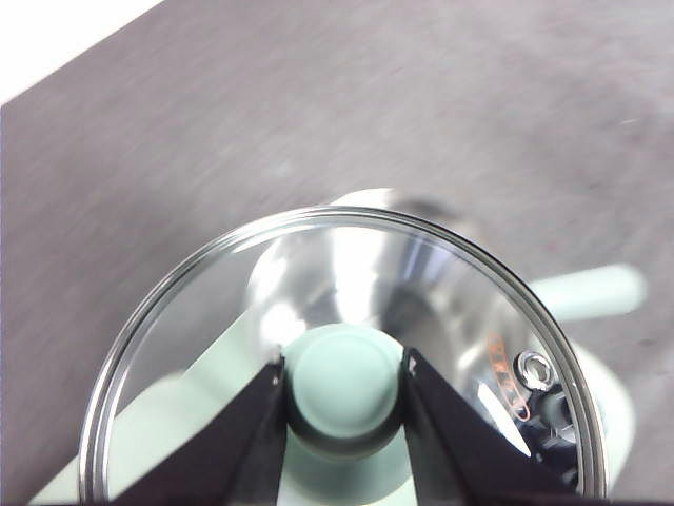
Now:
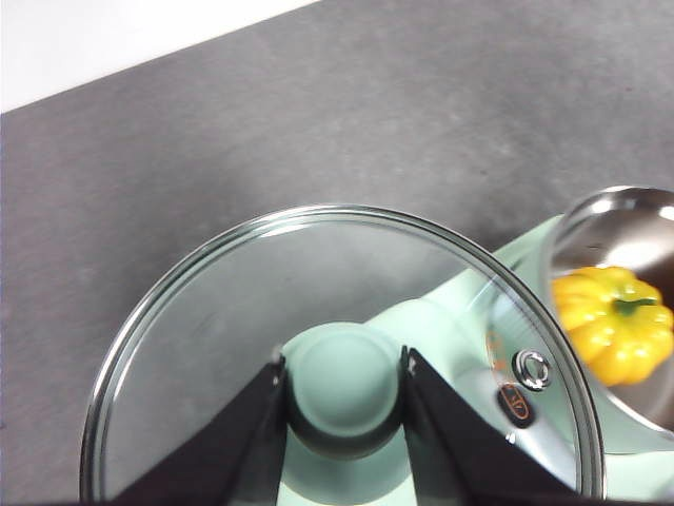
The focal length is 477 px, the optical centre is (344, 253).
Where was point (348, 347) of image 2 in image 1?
moved
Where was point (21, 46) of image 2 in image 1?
out of view
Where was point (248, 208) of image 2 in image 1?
[11, 317]
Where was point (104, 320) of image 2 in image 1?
out of view
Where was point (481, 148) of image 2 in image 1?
[261, 173]
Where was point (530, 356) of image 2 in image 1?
moved
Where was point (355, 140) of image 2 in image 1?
[124, 204]
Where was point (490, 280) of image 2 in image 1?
moved
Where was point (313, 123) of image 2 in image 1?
[74, 200]
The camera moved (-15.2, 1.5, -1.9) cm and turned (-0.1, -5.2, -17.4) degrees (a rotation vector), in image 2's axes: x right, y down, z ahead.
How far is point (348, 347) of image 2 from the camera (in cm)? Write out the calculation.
Match in image 1: it moved, so can't triangulate
Depth by eye ≈ 11.5 cm
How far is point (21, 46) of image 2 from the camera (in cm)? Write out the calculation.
Match in image 1: out of view, so can't triangulate
Depth by eye ≈ 41.6 cm
